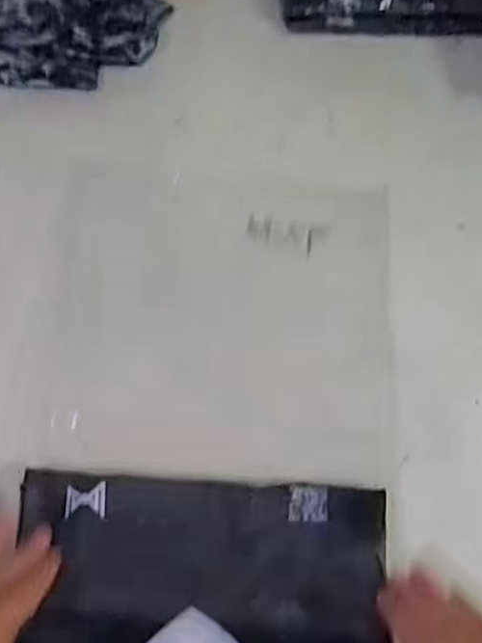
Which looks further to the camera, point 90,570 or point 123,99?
point 123,99

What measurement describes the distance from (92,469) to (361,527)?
0.178m

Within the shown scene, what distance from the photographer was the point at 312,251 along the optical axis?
1.884ft

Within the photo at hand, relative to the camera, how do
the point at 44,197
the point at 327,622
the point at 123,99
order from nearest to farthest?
the point at 327,622 → the point at 44,197 → the point at 123,99

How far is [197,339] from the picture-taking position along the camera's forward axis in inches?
21.07

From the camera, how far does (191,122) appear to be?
0.642 m

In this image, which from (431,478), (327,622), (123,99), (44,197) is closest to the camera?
(327,622)

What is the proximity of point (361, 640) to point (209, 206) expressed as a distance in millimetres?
349

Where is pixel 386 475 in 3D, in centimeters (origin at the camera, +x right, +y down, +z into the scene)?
(10.0, 10.8, 48.8)

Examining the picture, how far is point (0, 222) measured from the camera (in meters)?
0.566

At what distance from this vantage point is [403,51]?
2.358ft

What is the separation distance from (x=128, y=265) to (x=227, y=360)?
107 millimetres

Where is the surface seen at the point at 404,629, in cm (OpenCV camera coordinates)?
(9.3, 17.2, 38.0)

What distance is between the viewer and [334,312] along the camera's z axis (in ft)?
1.805

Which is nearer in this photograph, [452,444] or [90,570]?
[90,570]

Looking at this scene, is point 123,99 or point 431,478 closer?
point 431,478

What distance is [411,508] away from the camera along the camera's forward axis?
18.49 inches

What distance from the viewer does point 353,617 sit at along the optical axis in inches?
15.82

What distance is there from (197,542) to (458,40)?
21.06 inches

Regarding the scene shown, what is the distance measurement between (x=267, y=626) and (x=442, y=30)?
563mm

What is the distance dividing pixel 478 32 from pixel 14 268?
47.4cm

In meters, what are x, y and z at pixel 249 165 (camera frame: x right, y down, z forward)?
(0.005, -0.119, 0.616)

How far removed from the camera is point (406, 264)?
578 mm
